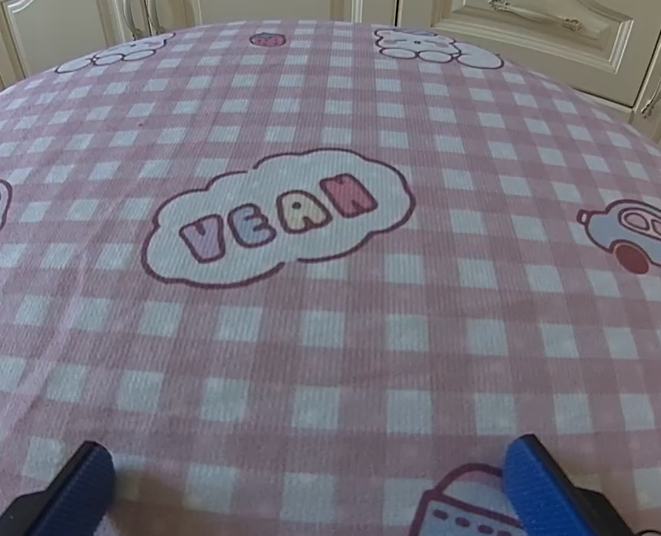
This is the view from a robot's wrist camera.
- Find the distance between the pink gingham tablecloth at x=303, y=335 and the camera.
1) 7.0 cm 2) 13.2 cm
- 2
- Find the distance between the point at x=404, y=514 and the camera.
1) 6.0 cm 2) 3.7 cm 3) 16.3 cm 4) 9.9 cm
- 4
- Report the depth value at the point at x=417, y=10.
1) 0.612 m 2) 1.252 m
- 1
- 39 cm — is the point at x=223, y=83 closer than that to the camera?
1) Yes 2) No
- 1
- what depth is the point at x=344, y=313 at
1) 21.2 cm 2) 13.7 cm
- 2
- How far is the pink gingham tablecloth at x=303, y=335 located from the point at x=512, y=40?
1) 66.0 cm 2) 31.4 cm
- 1
